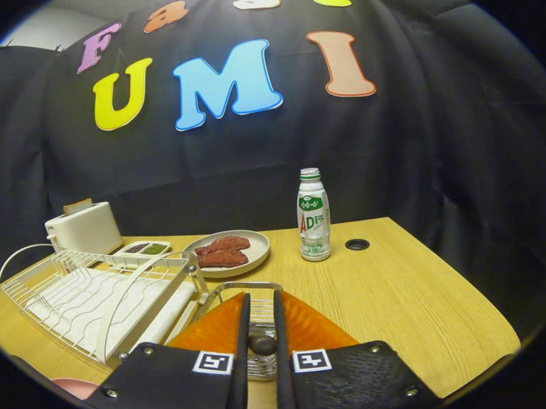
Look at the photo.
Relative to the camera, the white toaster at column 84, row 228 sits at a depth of 43 cm.
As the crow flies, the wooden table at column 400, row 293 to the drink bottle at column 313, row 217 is 21 cm.
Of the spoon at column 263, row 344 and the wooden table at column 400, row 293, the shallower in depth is the spoon.
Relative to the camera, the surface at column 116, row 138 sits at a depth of 62 cm.
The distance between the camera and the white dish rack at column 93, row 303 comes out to 27 cm.
